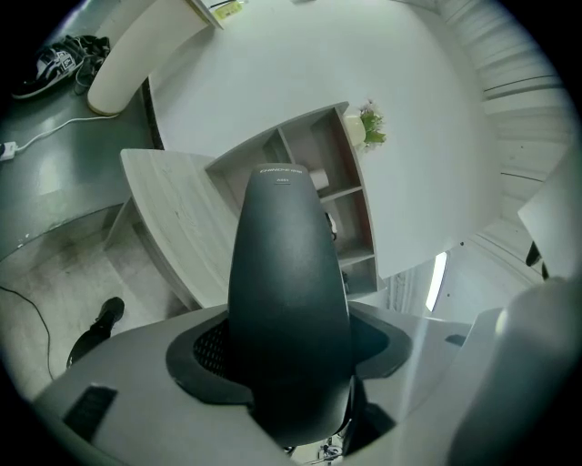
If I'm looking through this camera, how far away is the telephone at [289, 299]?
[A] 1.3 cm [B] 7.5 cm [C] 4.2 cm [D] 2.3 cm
B
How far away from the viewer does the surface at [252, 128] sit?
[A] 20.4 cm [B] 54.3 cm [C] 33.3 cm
B
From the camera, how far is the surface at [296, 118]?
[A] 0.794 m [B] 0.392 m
B
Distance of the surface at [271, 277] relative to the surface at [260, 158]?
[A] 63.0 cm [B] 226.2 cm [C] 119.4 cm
A
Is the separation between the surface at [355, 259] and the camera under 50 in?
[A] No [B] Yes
B
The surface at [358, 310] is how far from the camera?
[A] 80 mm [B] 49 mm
A
